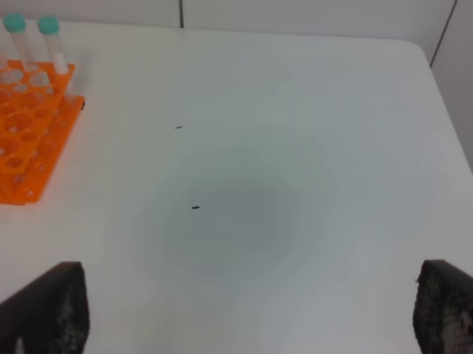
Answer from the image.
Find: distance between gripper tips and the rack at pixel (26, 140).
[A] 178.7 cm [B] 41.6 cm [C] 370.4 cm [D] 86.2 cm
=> [B]
